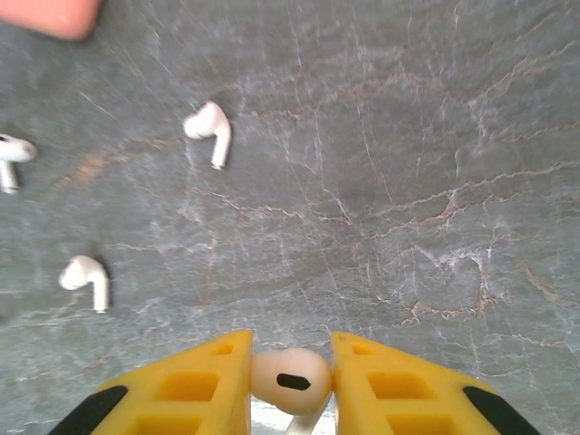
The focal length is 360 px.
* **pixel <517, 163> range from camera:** 0.166 m.
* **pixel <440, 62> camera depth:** 0.171 m.
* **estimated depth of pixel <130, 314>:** 0.195 m.
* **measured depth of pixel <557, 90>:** 0.164 m.
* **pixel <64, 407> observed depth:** 0.201 m.
